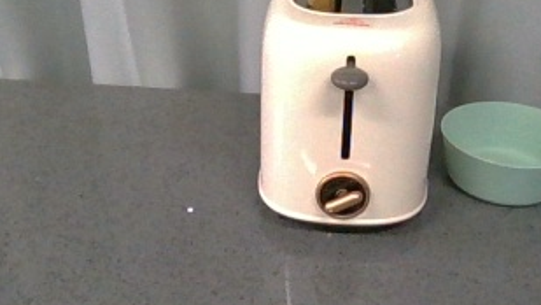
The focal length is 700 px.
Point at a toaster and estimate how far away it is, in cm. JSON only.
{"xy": [351, 74], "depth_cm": 45.1}
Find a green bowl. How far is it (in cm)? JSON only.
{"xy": [513, 139], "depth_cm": 64.9}
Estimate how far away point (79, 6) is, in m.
0.751
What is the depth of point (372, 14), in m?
0.489
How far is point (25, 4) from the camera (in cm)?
76.1
